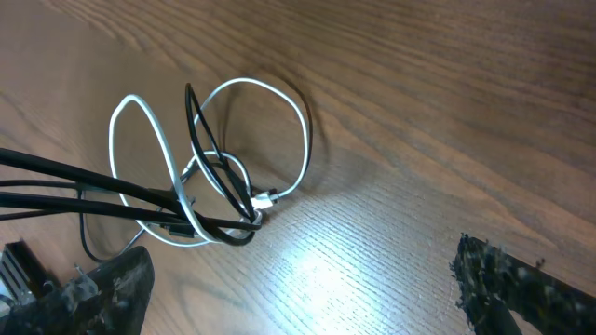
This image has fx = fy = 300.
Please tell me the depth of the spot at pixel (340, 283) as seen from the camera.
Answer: 253 mm.
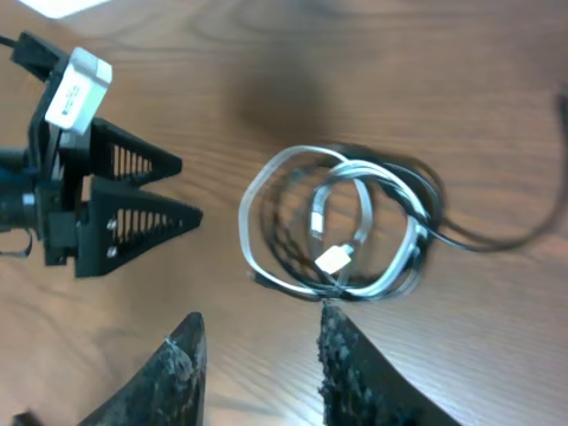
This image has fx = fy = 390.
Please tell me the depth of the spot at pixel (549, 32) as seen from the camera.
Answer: 306 mm.
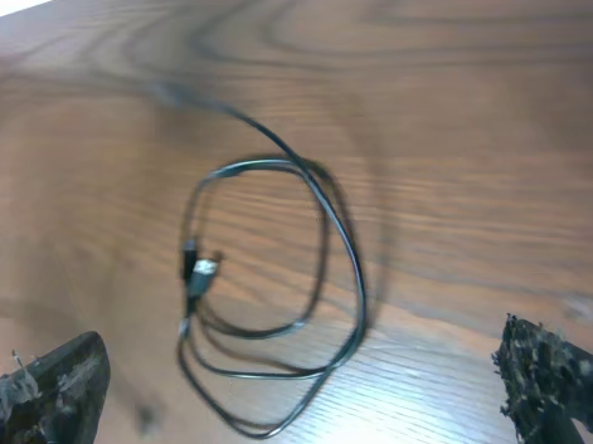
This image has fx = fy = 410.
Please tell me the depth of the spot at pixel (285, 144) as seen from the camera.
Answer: 351 mm.
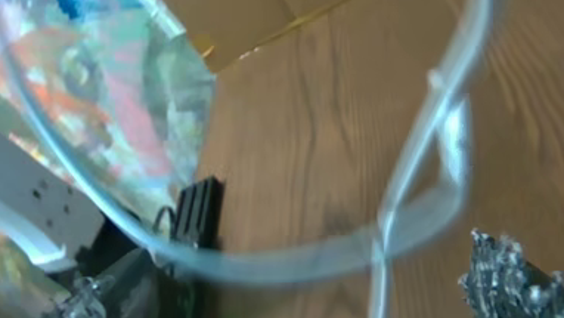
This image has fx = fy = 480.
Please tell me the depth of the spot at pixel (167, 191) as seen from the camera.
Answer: 1253 mm.
